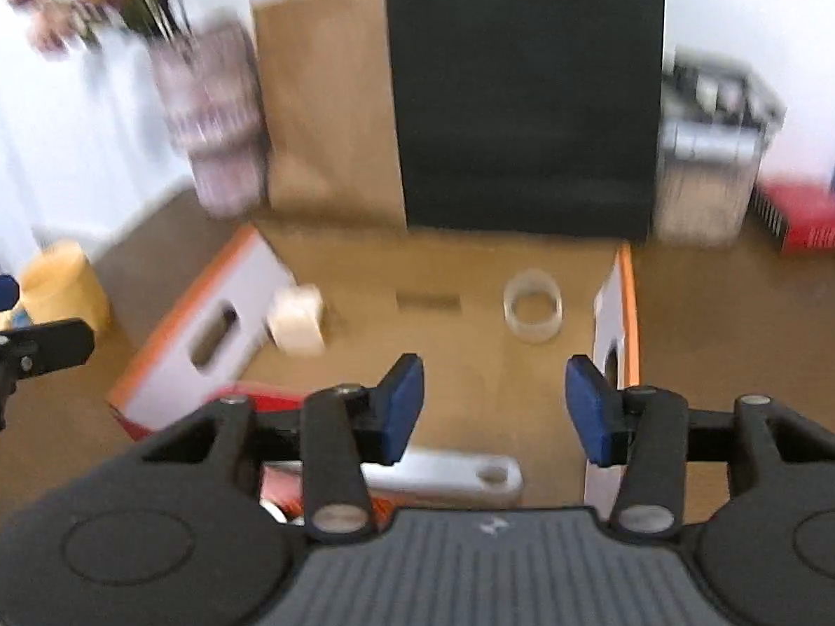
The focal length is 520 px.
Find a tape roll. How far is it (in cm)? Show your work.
Location: (531, 282)
Edges: (533, 269), (533, 342)
Span in the image = 342 − 269 = 73 px
Physical span ≈ 5.9 cm
Distance = focal length × physical span ÷ span in the image = 520 × 5.9 ÷ 73 = 42.0 cm
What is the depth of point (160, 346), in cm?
32.0
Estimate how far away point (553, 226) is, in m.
0.527
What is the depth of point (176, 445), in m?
0.072
